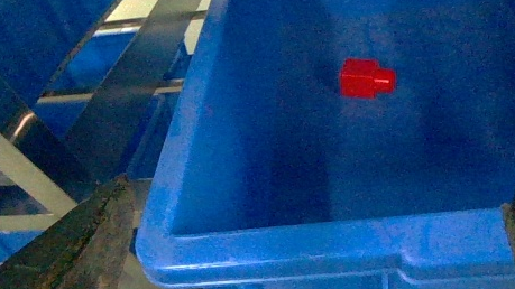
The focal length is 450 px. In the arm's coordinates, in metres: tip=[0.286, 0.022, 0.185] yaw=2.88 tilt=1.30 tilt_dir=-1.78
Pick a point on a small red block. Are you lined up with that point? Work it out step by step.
Small red block: pixel (367, 78)
Going straight down, the gripper lands: below the image
Gap right in the image ~ 0.033 m
Gap up in the image ~ 0.302 m
Image right, in the arm's axes = (cos(yaw), sin(yaw)) = (cos(2.88), sin(2.88)) = (-0.966, 0.259)
Image up, in the arm's axes = (-sin(yaw), cos(yaw)) = (-0.259, -0.966)
Move = gap right * image right + gap up * image up = 0.033 * (-0.966, 0.259) + 0.302 * (-0.259, -0.966) = (-0.110, -0.283) m
New position = tip + move = (0.286, 0.022) + (-0.110, -0.283) = (0.176, -0.261) m
Distance to move = sqrt((-0.110)**2 + (-0.283)**2) = 0.304 m
Lined up (within 0.02 m)? 0.304 >= 0.02, so no
